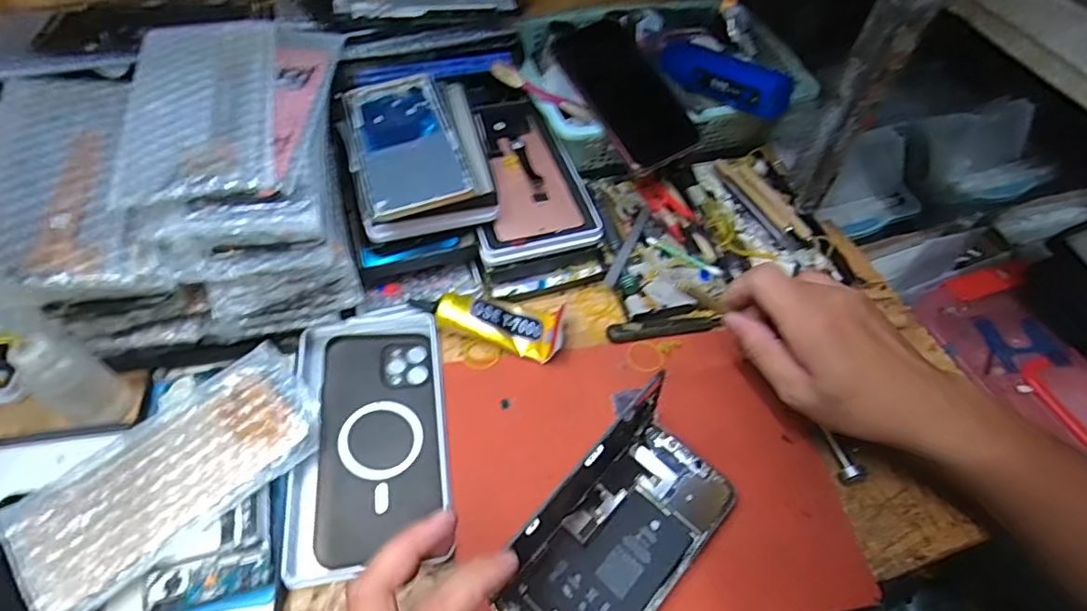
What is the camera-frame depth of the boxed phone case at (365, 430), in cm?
39.5
